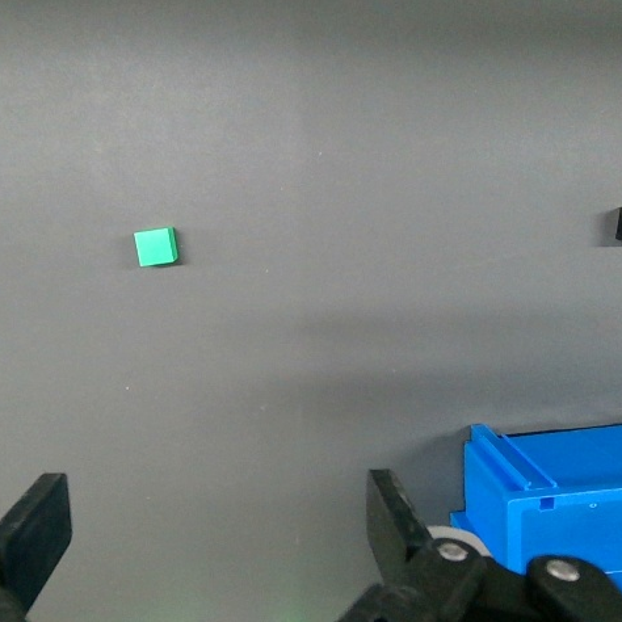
(1) How far is the green cube from where the picture was taken in inches?
Solution: 21.4
(2) Jaw opening for the green cube in inches?
Solution: 1.7
